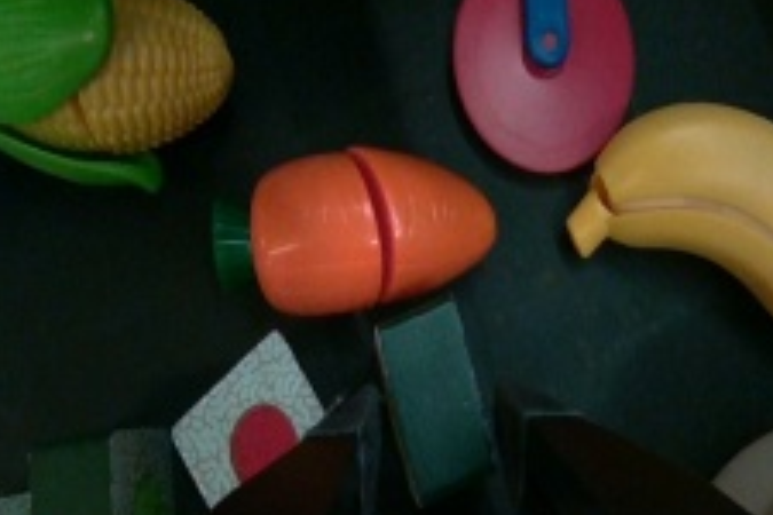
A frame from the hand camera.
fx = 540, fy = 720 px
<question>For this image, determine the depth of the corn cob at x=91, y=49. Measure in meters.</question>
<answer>0.133 meters.</answer>
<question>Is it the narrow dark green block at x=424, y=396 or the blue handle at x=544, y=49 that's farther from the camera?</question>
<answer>Farther: the blue handle</answer>
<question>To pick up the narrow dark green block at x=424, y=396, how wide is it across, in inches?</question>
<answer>Probably around 0.8 inches.</answer>
